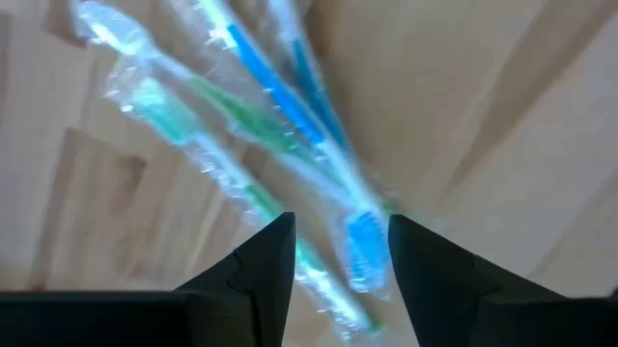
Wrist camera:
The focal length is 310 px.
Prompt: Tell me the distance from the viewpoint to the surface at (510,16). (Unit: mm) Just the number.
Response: 147

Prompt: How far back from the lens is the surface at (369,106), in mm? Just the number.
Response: 157

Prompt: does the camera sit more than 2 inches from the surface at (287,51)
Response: Yes.

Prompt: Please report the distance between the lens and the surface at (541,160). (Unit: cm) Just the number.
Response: 16.8

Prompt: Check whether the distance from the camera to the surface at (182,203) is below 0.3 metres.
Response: Yes.

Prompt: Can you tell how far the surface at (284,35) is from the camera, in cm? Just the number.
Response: 14.3

